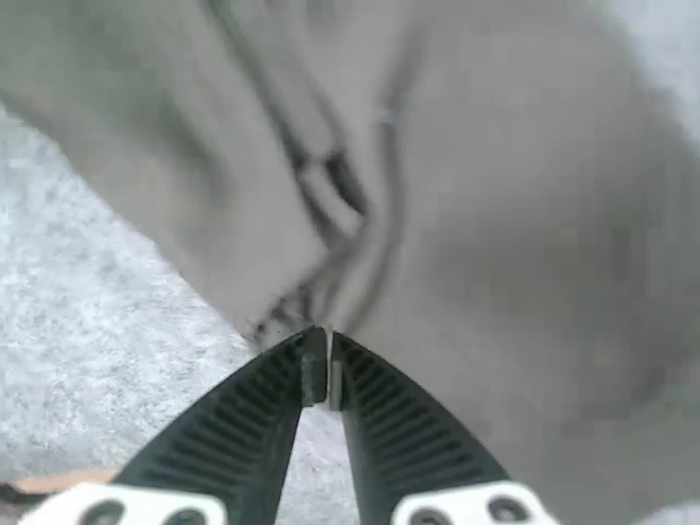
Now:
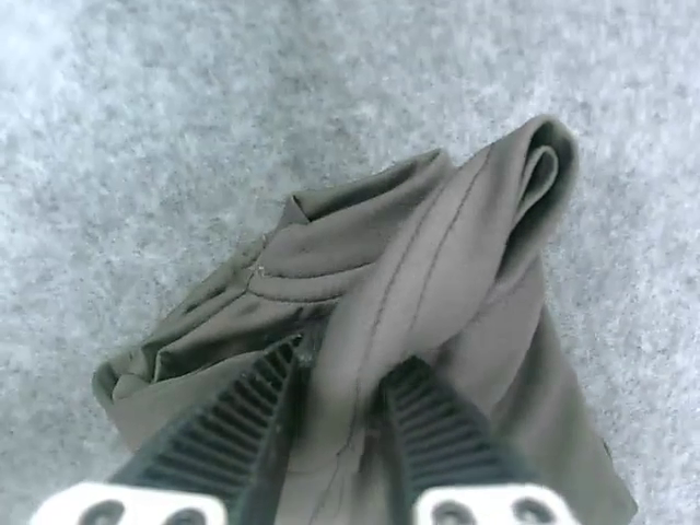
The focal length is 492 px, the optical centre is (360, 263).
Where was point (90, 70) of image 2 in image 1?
out of view
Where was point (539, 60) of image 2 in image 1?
out of view
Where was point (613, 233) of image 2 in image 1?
out of view
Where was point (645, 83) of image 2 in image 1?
out of view
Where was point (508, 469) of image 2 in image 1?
on the gripper
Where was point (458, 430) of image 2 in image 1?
on the gripper
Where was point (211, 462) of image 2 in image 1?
on the gripper
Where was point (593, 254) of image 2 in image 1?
out of view
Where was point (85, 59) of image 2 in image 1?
out of view
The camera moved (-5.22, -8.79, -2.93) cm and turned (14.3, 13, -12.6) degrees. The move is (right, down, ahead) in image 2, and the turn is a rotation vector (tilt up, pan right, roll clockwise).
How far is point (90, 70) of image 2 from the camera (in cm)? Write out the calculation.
Match in image 1: out of view, so can't triangulate
Depth ≈ 14.6 cm
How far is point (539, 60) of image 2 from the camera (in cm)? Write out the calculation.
Match in image 1: out of view, so can't triangulate
Depth ≈ 16.2 cm
